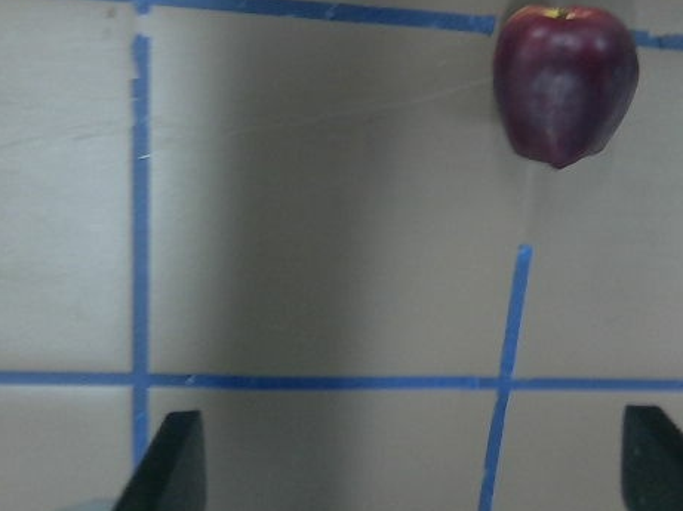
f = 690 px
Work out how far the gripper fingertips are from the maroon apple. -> 23.8 centimeters
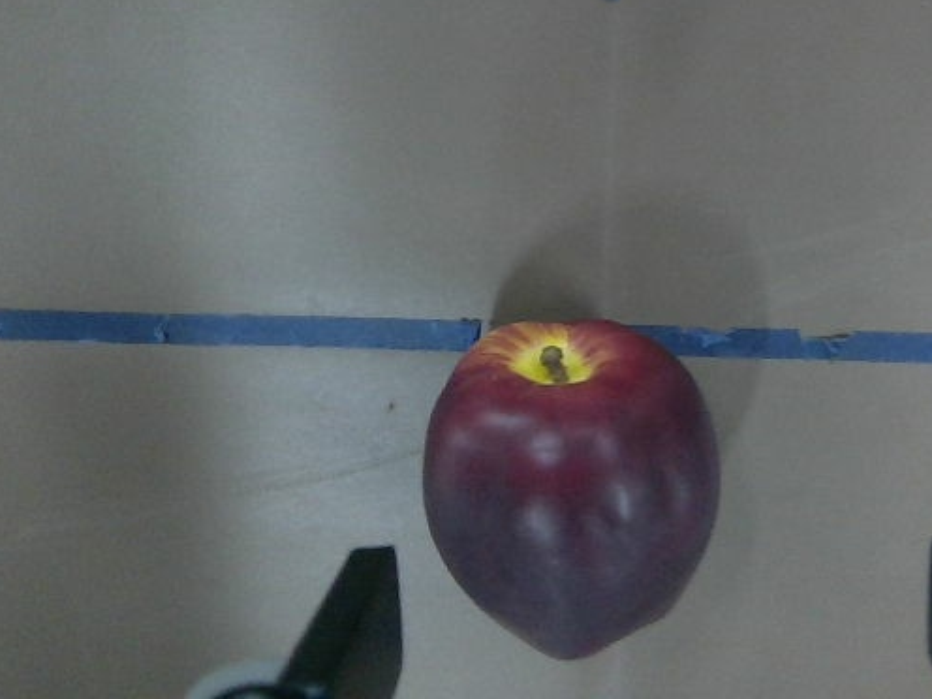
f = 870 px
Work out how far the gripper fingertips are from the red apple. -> 4.7 centimeters
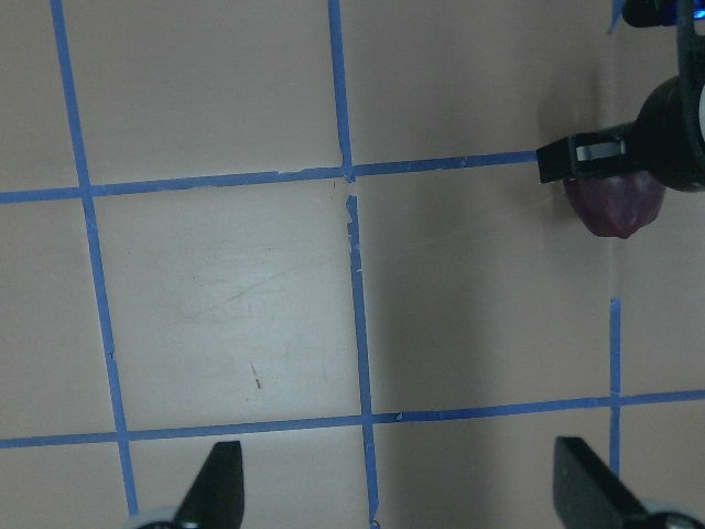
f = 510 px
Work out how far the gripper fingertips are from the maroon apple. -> 32.9 centimeters
